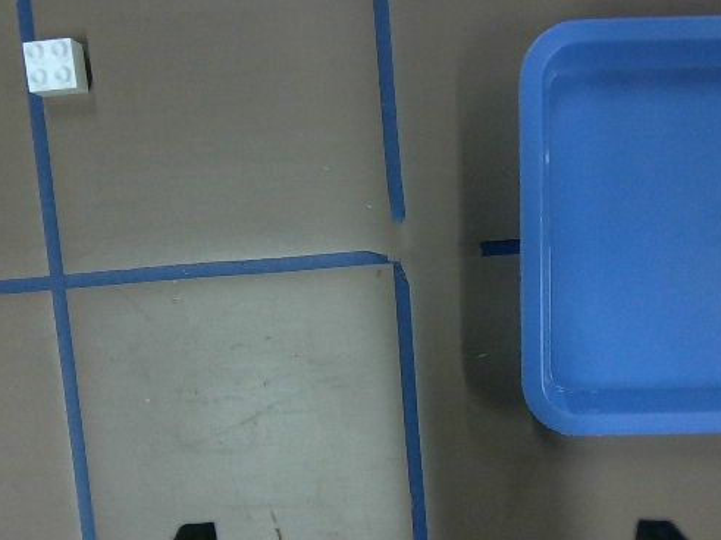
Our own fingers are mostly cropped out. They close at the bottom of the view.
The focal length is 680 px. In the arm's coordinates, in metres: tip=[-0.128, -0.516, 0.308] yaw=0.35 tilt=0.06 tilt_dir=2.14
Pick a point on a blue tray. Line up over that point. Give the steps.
Blue tray: at (682, 138)
Spot straight below the gripper: (404, 339)
Error right in the image ≈ 0.191 m
Error up in the image ≈ 0.135 m
Image right, in the arm's axes = (cos(yaw), sin(yaw)) = (cos(0.35), sin(0.35)) = (0.939, 0.343)
Image up, in the arm's axes = (-sin(yaw), cos(yaw)) = (-0.343, 0.939)
Move = error right × image right + error up × image up = 0.191 × (0.939, 0.343) + 0.135 × (-0.343, 0.939) = (0.133, 0.192) m
New position = tip + move = (-0.128, -0.516) + (0.133, 0.192) = (0.005, -0.324) m
Length of the move = √(0.133² + 0.192²) = 0.234 m
Lined up already (within 0.02 m)? 0.234 ≥ 0.02, so no
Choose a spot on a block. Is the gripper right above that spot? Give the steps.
Block: at (55, 62)
Spot straight below the gripper: (404, 339)
Error right in the image ≈ -0.224 m
Error up in the image ≈ 0.190 m
Image right, in the arm's axes = (cos(yaw), sin(yaw)) = (cos(0.35), sin(0.35)) = (0.939, 0.343)
Image up, in the arm's axes = (-sin(yaw), cos(yaw)) = (-0.343, 0.939)
Move = error right × image right + error up × image up = -0.224 × (0.939, 0.343) + 0.190 × (-0.343, 0.939) = (-0.276, 0.102) m
New position = tip + move = (-0.128, -0.516) + (-0.276, 0.102) = (-0.404, -0.414) m
Length of the move = √((-0.276)² + 0.102²) = 0.294 m
Lined up (within 0.02 m)? 0.294 ≥ 0.02, so no
